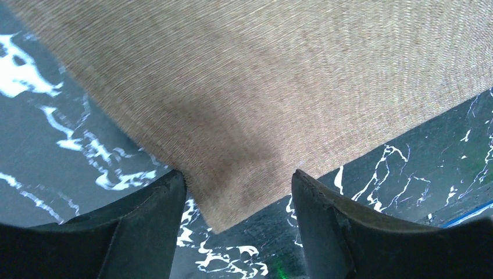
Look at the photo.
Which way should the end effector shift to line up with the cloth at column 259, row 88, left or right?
From what I can see, right.
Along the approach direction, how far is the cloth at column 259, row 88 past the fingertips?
2.4 centimeters in the pointing direction.
